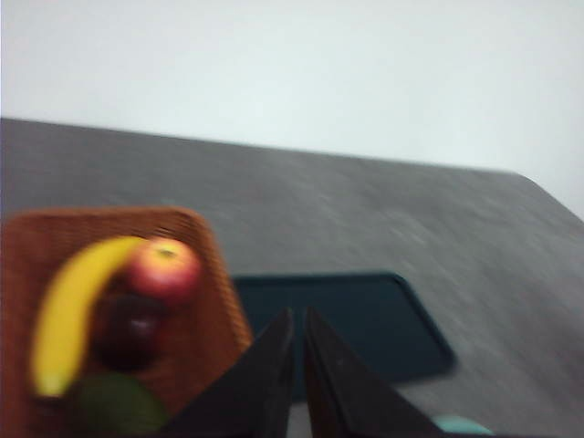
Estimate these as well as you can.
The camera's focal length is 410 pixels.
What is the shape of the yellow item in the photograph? It is long and curved.
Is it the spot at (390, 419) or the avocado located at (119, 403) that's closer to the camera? the spot at (390, 419)
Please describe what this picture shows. The slightly blurred picture shows a reddish-brown container holding a yellow banana and other rounded, produce-like items on a grey surface, beside a dark, shallow tray, with dark gripper fingers in the foreground.
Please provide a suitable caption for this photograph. A robotic gripper before a container of produce and a dark tray.
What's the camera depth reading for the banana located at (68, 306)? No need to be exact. 35 centimetres
